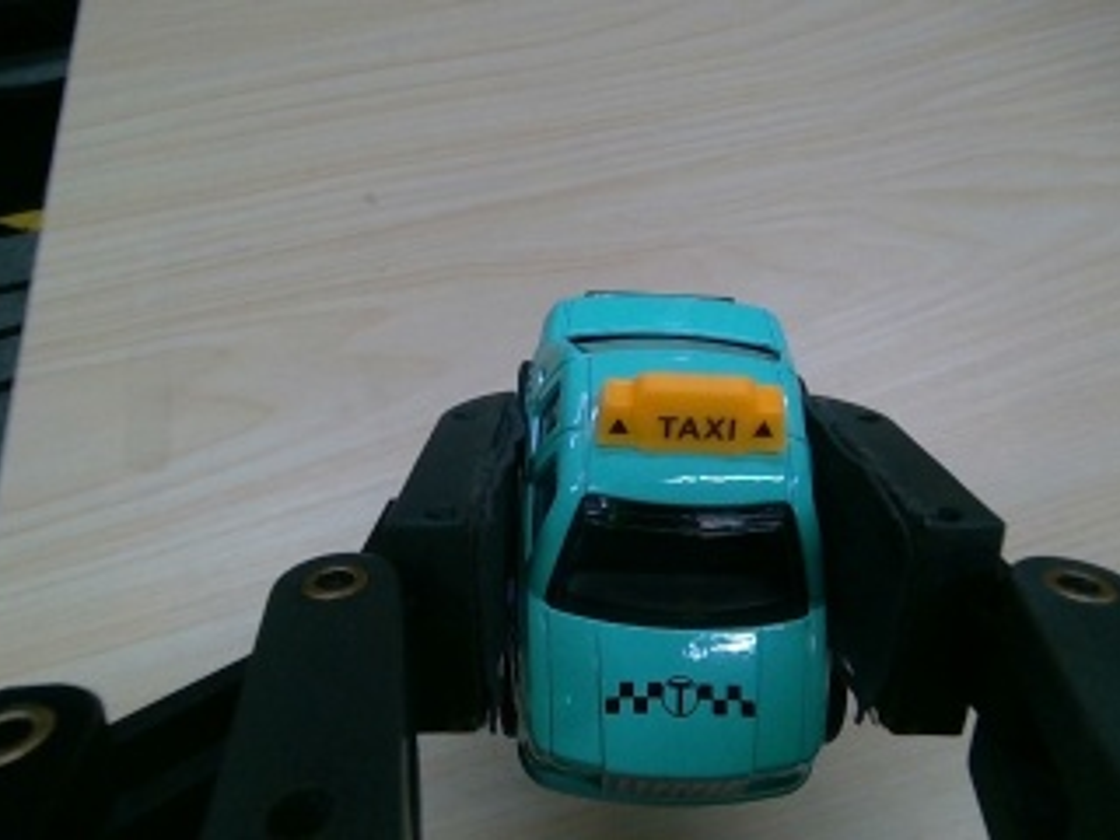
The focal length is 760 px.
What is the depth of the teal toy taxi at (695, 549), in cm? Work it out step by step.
Physical span ≈ 3.2 cm
Edge pixels: (524, 543), (821, 554)
Span in the image = √((821 - 524)² + (554 - 543)²) = 297 px
Depth = focal length · physical span / span in the image = 760 · 3.2 / 297 = 8.2 cm
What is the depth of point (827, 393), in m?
0.175
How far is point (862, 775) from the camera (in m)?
0.132
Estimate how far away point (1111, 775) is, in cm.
4.8
